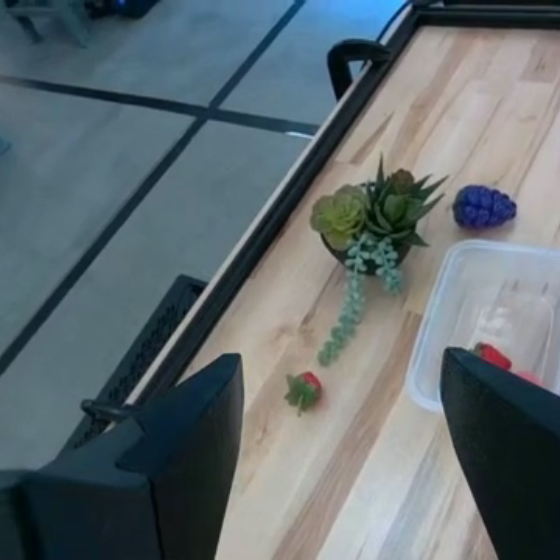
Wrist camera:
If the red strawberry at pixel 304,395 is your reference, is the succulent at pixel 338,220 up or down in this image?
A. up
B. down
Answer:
A.
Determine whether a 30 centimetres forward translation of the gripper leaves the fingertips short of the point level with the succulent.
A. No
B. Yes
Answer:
B.
